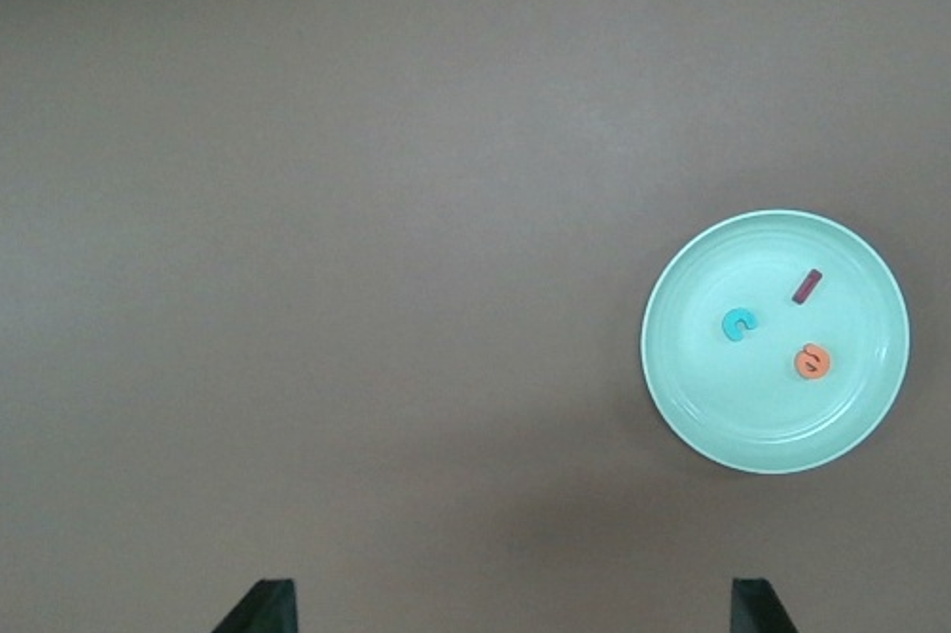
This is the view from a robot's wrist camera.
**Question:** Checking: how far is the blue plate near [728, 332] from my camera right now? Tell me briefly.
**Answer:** That's 0.562 metres.

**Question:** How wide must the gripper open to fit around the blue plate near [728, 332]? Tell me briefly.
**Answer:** That'd be about 0.197 metres.

